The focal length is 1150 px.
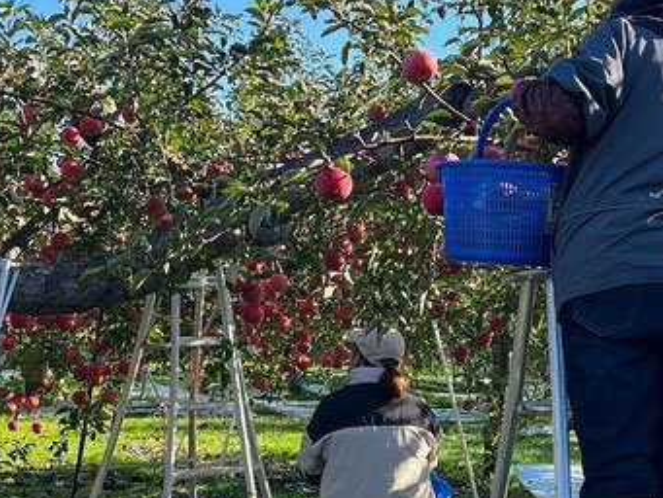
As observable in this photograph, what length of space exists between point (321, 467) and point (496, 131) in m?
1.39

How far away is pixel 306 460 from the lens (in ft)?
13.5

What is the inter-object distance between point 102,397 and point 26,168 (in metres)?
2.46

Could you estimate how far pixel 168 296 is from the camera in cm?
511

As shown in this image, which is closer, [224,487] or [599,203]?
[599,203]

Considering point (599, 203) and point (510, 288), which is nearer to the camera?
point (599, 203)

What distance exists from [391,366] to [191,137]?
1.53 metres

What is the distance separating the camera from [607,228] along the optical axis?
7.41 ft

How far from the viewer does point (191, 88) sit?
472 cm

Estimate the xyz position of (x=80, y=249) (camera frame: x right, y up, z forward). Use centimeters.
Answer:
(-107, 0, 495)

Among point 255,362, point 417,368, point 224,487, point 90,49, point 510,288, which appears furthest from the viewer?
point 417,368

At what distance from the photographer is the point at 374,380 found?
417 cm

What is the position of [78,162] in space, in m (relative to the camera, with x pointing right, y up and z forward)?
(-1.07, 0.37, 4.89)

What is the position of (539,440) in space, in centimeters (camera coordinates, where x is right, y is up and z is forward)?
(237, -217, 1311)

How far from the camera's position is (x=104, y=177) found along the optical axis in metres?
4.85

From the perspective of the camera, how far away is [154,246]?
4207mm

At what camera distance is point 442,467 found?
10.9 meters

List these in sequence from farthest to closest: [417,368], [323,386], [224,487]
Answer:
1. [323,386]
2. [417,368]
3. [224,487]

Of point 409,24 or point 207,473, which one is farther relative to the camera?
point 207,473

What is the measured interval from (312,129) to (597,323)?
1.78 meters

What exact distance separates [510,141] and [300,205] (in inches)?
44.0

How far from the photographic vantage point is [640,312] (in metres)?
2.20

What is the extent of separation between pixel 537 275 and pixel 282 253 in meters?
2.31
